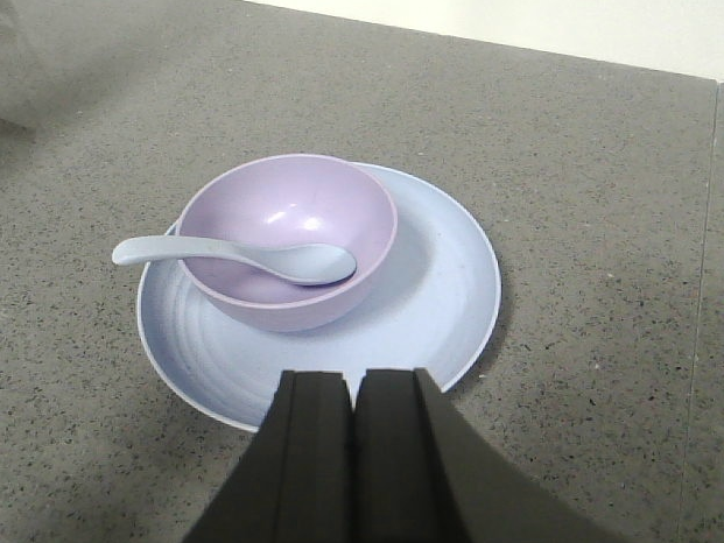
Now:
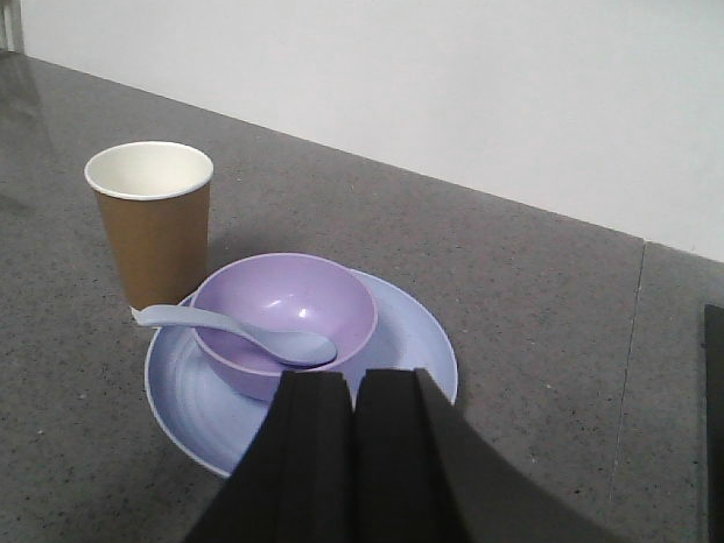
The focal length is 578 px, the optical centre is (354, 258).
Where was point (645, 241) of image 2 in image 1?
[718, 83]
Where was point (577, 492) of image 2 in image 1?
[651, 399]
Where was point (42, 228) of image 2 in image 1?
[19, 155]
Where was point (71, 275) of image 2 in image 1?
[55, 206]
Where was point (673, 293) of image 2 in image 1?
out of view
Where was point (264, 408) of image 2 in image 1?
[279, 337]
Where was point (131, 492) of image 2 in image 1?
[140, 447]
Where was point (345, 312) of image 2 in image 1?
[361, 217]
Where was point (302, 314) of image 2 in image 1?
[311, 224]
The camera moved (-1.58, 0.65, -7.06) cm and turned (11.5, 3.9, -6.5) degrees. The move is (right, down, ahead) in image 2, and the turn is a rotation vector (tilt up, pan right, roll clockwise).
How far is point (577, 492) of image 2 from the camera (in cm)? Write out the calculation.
In image 1: (651, 399)
Lens distortion: small
Without the rotation = (651, 399) rotated by (-11.5, -3.9, 6.5) degrees = (599, 556)
Disparity in y = 556 - 492 = 64 px
Pixels from centre = 556 - 258 = 298 px
Depth = (focal length * move down - pixels from centre * move ahead) / disparity = (578 * 0.65 - 298 * (-7.06)) / 64 = (375.7 - (-2103.88)) / 64 = 2479.58 / 64 = 38.7 cm
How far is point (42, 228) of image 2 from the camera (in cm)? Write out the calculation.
In image 1: (19, 155)
Lens distortion: small
Without the rotation = (19, 155) rotated by (-11.5, -3.9, 6.5) degrees = (-20, 230)
Disparity in x = -20 - 42 = -62 px
Pixels from centre = -20 - 354 = -374 px
Depth = (focal length * move right - pixels from centre * move ahead) / disparity = (578 * (-1.58) - (-374) * (-7.06)) / (-62) = (-913.24 - 2640.44) / (-62) = -3553.68 / (-62) = 57.3 cm
